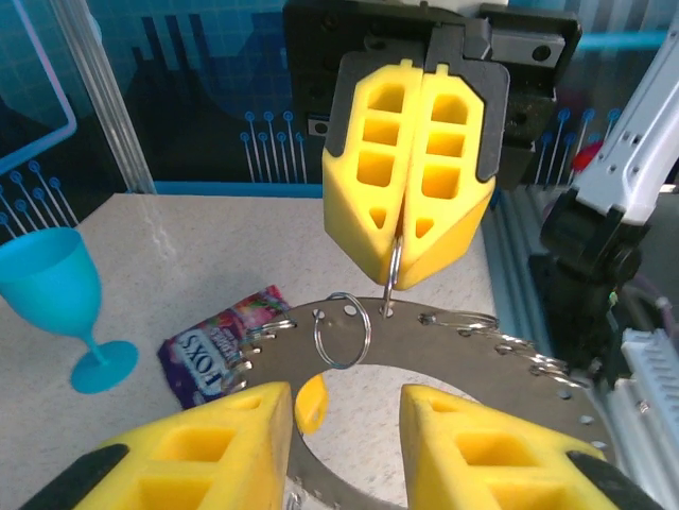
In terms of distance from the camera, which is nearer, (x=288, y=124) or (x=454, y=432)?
(x=454, y=432)

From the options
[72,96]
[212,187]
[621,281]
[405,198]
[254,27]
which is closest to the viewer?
[405,198]

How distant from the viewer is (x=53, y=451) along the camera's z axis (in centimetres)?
39.8

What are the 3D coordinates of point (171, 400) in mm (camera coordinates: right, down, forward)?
(-178, 154, 435)

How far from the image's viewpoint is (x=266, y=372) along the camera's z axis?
0.389ft

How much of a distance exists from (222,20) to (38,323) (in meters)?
0.529

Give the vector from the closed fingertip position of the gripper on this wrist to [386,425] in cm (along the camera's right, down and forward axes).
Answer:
(4.4, 13.0, 30.3)

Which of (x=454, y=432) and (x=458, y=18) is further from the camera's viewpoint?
(x=458, y=18)

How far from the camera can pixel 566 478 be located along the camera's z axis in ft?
0.186

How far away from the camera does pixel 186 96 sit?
754 millimetres

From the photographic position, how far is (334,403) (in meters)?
0.419

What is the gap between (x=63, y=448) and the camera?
39.9cm

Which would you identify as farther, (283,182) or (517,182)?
(283,182)

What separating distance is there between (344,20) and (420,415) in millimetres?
125

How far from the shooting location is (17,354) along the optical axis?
0.501 meters

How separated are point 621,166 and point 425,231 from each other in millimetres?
355

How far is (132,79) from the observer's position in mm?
750

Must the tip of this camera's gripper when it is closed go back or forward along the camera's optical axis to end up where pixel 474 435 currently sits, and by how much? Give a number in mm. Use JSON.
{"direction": "back", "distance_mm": 23}

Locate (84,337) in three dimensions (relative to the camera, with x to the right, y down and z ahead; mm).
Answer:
(-272, 88, 436)

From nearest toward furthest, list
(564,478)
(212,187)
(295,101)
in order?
(564,478) < (295,101) < (212,187)

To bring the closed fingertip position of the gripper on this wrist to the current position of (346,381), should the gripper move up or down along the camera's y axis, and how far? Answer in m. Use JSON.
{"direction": "down", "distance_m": 0.101}

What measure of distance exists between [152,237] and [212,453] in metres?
0.683

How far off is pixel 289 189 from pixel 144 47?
34.9cm

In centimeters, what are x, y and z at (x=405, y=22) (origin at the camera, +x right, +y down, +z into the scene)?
(2.2, -7.5, 13.3)

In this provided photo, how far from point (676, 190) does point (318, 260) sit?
1.967 ft

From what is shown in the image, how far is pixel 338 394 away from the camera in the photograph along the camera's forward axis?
42.7 cm

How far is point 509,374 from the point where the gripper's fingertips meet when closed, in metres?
0.049
